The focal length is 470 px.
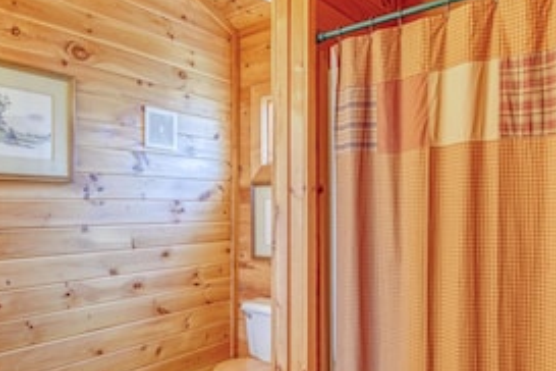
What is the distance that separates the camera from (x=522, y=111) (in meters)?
1.30

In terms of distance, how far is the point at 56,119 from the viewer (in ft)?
6.30

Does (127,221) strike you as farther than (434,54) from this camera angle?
Yes

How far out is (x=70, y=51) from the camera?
2008 mm

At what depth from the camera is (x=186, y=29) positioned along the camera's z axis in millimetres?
2621

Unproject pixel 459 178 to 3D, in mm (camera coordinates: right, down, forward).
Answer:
(467, -13, 1341)

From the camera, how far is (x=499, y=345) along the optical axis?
1283 millimetres

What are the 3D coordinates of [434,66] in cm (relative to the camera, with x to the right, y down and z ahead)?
(42, -33, 140)

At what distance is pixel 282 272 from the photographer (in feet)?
5.27

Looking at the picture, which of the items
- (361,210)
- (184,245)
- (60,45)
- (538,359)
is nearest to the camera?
(538,359)

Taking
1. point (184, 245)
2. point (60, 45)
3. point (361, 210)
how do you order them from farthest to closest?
point (184, 245) → point (60, 45) → point (361, 210)

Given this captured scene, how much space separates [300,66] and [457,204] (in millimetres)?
663

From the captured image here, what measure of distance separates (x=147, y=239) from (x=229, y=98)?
1.05 metres

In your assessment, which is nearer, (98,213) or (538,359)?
(538,359)

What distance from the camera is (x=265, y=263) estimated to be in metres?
2.81

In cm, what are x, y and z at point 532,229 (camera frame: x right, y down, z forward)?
(63, 12, 130)

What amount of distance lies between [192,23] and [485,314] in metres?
2.13

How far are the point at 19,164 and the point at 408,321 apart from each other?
1.55 meters

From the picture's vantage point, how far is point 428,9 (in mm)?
1474

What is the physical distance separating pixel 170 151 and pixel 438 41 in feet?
4.97

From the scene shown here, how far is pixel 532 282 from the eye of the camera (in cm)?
129

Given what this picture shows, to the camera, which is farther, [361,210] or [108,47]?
[108,47]

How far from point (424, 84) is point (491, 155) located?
0.27 m
